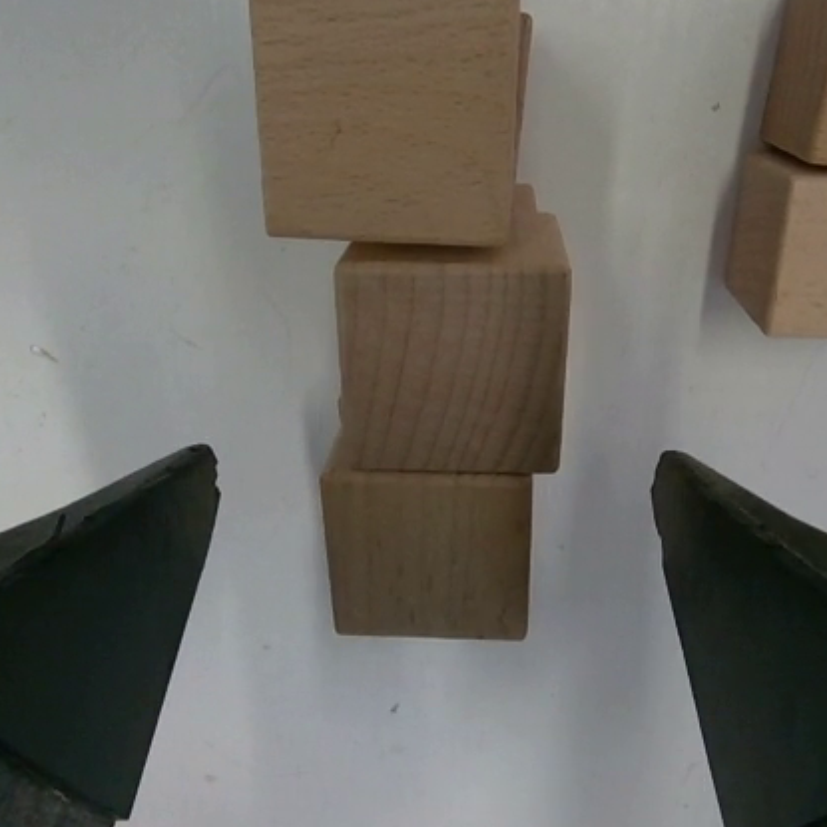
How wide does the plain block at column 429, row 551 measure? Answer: 3.0 centimetres
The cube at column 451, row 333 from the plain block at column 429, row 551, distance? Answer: 3.4 centimetres
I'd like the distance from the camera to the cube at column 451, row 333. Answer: 10.0 centimetres
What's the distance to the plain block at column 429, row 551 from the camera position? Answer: 11.4 centimetres
